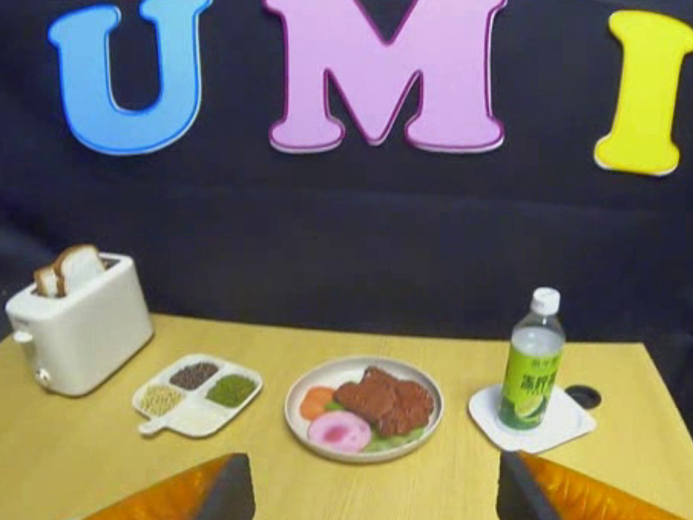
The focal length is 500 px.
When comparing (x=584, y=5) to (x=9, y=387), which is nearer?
(x=584, y=5)

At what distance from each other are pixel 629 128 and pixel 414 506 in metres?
0.636

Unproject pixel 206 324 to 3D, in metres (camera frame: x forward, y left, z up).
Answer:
(0.879, 0.255, -0.132)

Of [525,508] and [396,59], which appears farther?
[396,59]

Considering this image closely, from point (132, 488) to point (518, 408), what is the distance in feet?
1.531

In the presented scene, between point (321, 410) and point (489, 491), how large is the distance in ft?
0.818

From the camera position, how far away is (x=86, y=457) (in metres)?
0.549

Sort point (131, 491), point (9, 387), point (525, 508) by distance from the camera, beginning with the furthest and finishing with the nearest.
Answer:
point (9, 387) > point (131, 491) > point (525, 508)

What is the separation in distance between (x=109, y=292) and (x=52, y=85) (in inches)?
17.79

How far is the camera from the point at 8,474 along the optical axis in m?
0.500

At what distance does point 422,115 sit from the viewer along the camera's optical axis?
67.2cm

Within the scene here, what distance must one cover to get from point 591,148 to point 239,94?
522mm

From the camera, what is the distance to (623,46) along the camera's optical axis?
1.854ft

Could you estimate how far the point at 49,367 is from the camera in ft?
2.106

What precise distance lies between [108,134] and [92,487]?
0.633 metres

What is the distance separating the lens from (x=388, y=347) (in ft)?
2.570

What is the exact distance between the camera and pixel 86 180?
0.825 meters

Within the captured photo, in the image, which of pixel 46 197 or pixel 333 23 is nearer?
pixel 333 23

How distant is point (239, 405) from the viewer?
2.105ft

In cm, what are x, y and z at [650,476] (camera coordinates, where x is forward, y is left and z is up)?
(43.6, -33.6, -27.8)

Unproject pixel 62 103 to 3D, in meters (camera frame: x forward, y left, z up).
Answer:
(0.762, 0.517, 0.323)

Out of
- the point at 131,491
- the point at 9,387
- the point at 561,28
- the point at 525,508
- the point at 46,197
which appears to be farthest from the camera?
the point at 46,197

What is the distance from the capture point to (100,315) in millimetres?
702
